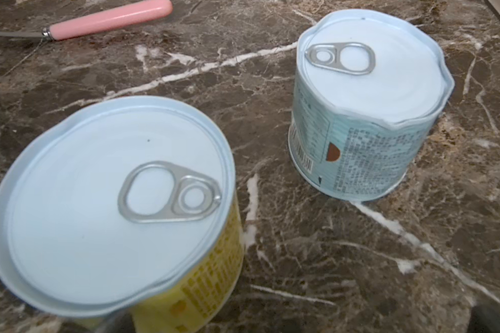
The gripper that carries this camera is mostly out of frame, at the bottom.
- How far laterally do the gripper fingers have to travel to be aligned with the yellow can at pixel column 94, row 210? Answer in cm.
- left by 6.6 cm
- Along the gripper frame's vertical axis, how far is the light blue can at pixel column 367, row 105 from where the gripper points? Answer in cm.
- up by 3.1 cm
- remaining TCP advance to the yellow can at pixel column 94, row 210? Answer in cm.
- approx. 2.7 cm
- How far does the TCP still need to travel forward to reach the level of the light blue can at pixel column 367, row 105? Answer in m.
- approx. 0.074 m
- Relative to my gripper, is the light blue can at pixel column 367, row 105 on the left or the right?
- right
